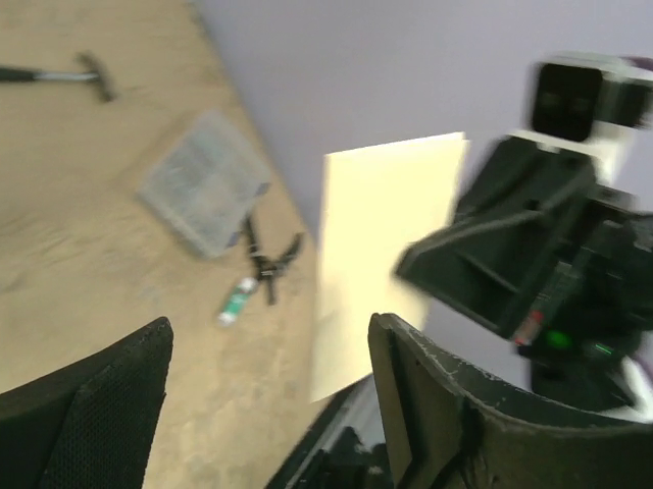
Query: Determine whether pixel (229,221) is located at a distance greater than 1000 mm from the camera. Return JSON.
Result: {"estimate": false}
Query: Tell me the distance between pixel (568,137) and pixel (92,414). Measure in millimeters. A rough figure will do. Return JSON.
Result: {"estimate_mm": 274}
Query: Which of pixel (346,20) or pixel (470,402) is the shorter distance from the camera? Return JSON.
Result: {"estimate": "pixel (470,402)"}
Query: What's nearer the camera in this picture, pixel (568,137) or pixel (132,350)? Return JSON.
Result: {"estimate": "pixel (132,350)"}
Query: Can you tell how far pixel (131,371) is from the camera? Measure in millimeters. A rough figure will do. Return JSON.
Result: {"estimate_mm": 105}
